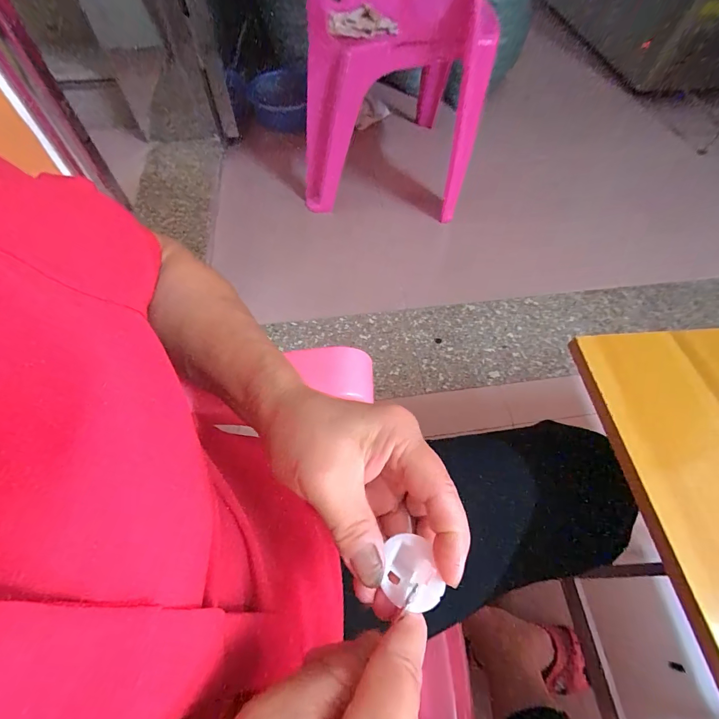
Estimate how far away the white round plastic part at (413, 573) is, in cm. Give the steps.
Opposite edges: (413, 533), (413, 613)
Real size ≈ 3.8 cm
Apparent size = 613 − 533 = 80 px
Focal length ≈ 360 px
Depth = focal length × real size / apparent size = 360 × 3.8 / 80 = 17.1 cm
